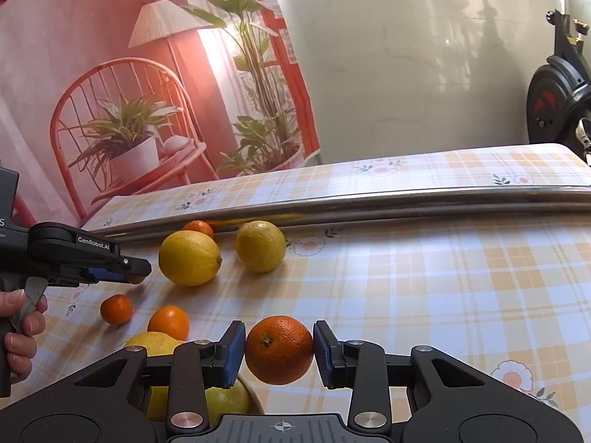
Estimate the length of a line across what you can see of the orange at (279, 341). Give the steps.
Physical span ≈ 3.0 cm
Opposite edges: (279, 315), (279, 385)
Span in pixels = 385 - 315 = 70 px
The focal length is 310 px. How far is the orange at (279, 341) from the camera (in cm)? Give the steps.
Depth = focal length * physical span / span in pixels = 310 * 3.0 / 70 = 13.3 cm
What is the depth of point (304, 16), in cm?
97.9
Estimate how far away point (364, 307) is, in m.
0.228
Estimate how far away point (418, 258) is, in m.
0.248
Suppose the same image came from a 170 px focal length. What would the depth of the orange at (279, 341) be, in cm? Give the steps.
Depth = focal length * physical span / span in pixels = 170 * 3.0 / 70 = 7.3 cm
